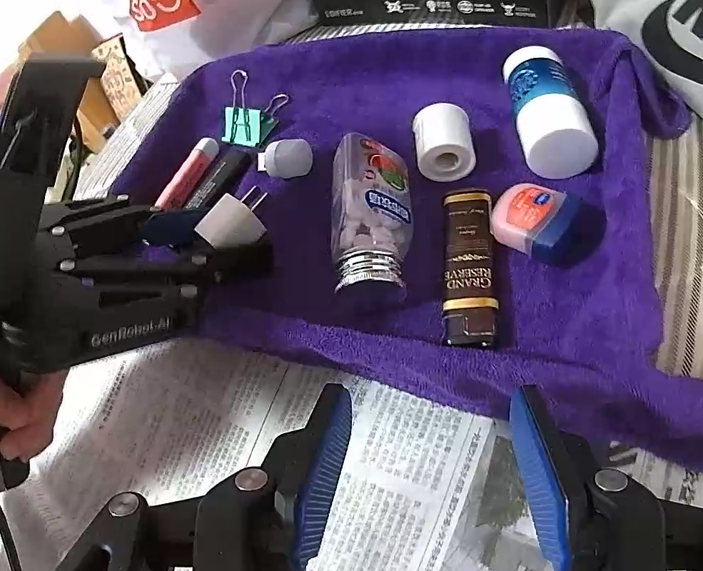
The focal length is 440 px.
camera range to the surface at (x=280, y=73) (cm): 31
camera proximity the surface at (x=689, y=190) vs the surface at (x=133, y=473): surface at (x=689, y=190)
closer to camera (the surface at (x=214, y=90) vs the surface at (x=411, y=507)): surface at (x=411, y=507)
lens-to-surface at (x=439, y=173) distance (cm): 22
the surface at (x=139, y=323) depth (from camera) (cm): 15
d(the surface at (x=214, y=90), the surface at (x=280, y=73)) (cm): 7
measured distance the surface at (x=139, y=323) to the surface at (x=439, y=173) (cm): 16
